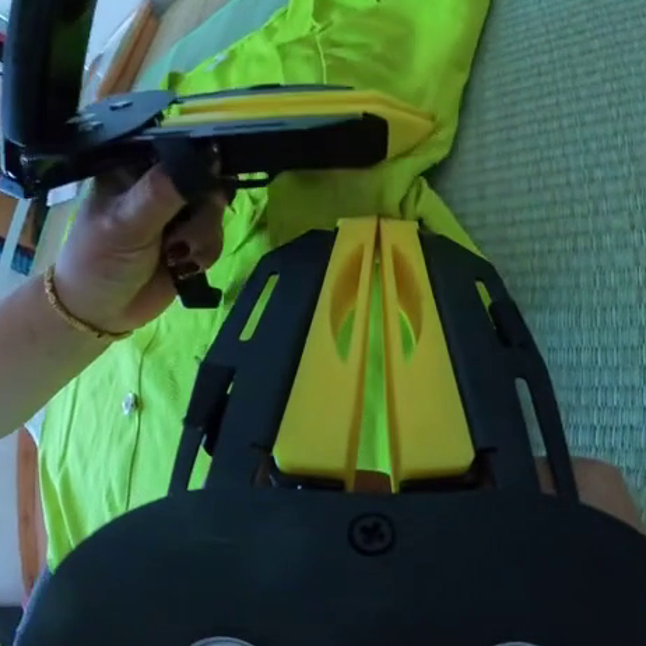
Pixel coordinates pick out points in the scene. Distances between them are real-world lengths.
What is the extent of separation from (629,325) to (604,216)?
5.9 centimetres

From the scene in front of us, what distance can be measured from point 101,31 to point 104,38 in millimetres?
37

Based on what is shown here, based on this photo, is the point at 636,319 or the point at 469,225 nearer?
the point at 636,319

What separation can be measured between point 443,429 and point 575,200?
177mm

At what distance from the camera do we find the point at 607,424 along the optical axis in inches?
6.16

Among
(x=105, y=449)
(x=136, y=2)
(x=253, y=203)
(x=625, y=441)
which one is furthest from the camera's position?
(x=136, y=2)

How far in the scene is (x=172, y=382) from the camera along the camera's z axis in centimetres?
40.4

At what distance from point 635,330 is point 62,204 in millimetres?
1369

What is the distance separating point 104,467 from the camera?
1.579 ft

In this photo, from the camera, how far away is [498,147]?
0.209 meters

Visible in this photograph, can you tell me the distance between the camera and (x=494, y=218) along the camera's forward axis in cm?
20.7

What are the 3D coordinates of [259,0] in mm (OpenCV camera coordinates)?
(-118, -493, 475)

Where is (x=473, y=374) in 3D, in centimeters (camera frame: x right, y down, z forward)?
(2.9, 1.1, 7.5)

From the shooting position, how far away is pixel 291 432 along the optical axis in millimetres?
71

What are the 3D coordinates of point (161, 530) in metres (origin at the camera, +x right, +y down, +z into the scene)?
(-0.025, 0.032, 0.055)

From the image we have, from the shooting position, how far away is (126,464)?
441 mm

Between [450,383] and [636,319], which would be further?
[636,319]

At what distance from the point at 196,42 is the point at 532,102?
2.248ft

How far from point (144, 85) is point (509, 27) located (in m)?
0.866

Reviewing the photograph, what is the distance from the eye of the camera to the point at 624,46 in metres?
0.152

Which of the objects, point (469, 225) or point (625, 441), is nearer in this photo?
point (625, 441)

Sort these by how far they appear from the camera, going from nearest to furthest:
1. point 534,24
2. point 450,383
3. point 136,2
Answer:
point 450,383 < point 534,24 < point 136,2

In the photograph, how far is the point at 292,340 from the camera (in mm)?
84
